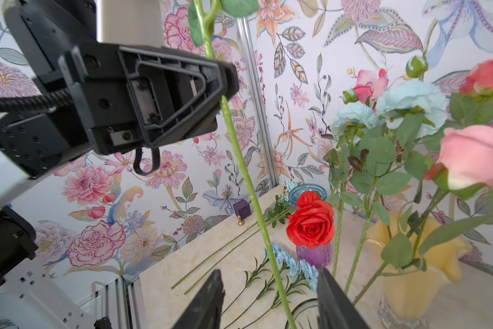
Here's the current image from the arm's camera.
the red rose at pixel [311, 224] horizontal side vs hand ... right
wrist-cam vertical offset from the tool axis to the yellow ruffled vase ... 23.5 cm down
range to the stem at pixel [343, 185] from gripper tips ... 24.6 cm
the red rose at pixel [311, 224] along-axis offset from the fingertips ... 18.1 cm
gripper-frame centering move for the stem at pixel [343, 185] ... 11.5 cm right, then 7.0 cm down
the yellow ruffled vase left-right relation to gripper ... right
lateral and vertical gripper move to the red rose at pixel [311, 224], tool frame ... 6.5 cm right, then 12.2 cm down
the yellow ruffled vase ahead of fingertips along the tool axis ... 15.5 cm
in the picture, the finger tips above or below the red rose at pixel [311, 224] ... below
